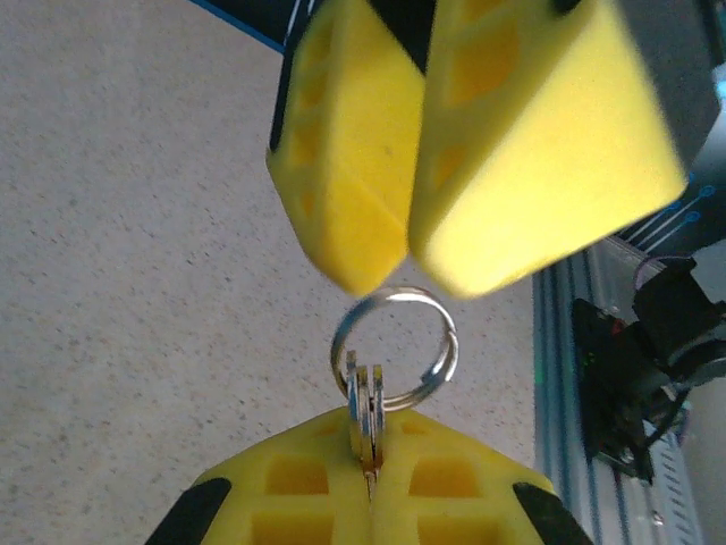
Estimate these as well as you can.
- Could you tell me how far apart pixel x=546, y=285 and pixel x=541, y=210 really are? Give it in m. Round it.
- About 0.51 m, straight-line.
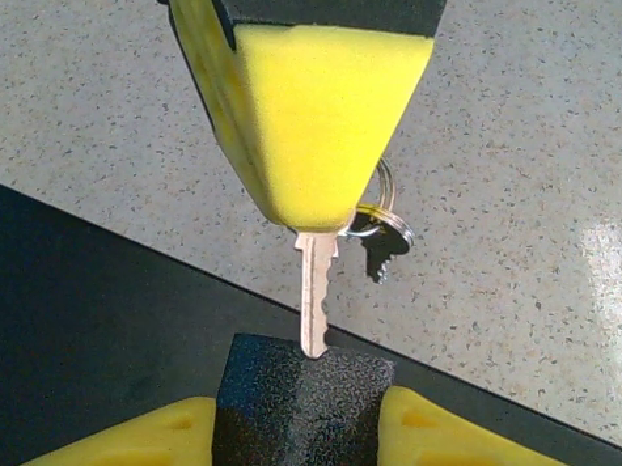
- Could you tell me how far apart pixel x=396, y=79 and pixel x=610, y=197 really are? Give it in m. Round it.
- About 0.27 m, straight-line.
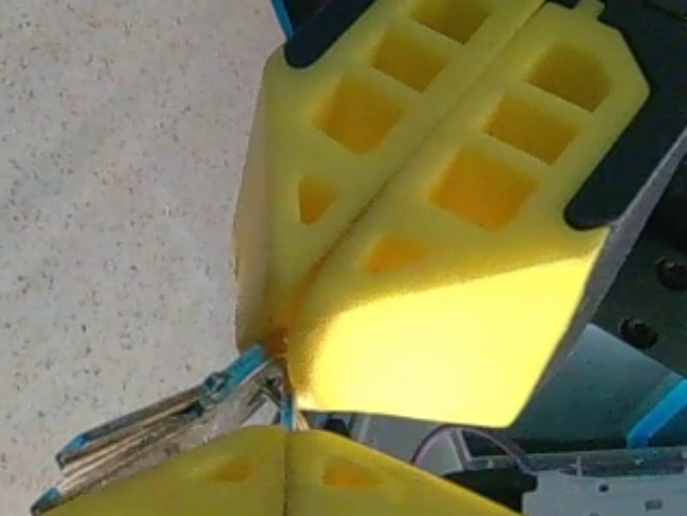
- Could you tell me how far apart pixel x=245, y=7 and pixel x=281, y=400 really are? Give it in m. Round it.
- About 0.53 m, straight-line.
